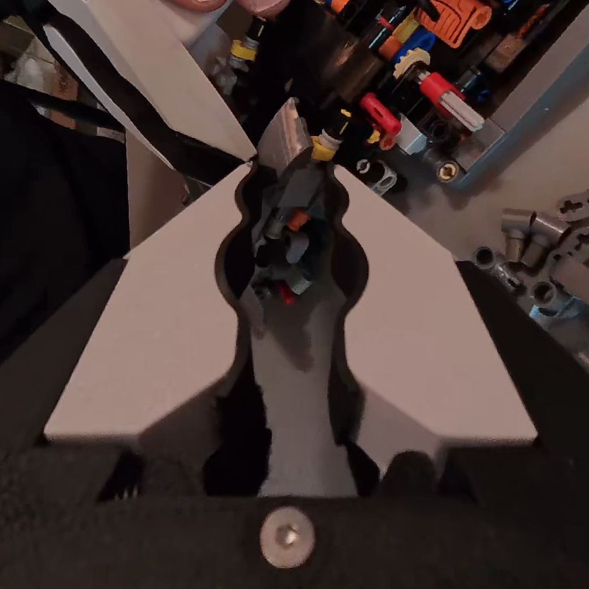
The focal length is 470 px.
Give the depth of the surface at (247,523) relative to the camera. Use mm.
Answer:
56 millimeters
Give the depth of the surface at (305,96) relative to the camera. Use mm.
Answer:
151 millimeters
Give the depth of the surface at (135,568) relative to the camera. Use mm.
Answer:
53 millimeters
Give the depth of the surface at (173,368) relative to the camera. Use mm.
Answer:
75 millimeters
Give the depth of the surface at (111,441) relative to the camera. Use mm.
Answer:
67 millimeters
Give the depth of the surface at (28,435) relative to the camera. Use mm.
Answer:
67 millimeters
